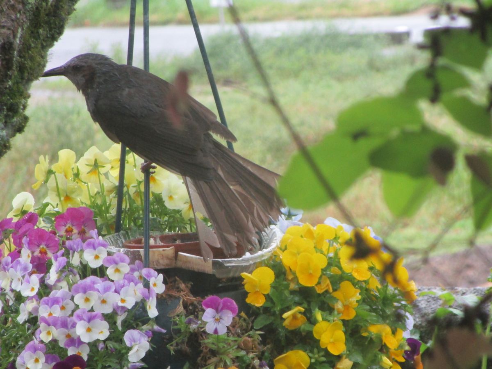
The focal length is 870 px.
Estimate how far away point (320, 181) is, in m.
0.479
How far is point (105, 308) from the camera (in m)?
0.790
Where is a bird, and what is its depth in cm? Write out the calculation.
Pixel: (179, 147)
Opposite edges: (78, 55), (265, 226)
Span in the image = √((265 − 78)² + (226 − 55)²) = 253 px
Actual span ≈ 27.4 cm
Depth = focal length × actual span ÷ span in the image = 870 × 27.4 ÷ 253 = 94.2 cm
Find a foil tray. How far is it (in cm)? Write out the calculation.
Pixel: (197, 260)
Opposite edges: (108, 250), (266, 258)
Span in the image = √((266 − 108)² + (258 − 250)²) = 158 px
Actual span ≈ 15.6 cm
Depth = focal length × actual span ÷ span in the image = 870 × 15.6 ÷ 158 = 85.9 cm
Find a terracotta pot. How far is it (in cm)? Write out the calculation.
Pixel: (176, 243)
Opposite edges: (123, 242), (223, 251)
Span in the image = √((223 − 123)² + (251 − 242)²) = 100 px
Actual span ≈ 10.6 cm
Depth = focal length × actual span ÷ span in the image = 870 × 10.6 ÷ 100 = 92.2 cm
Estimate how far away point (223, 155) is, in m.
0.963
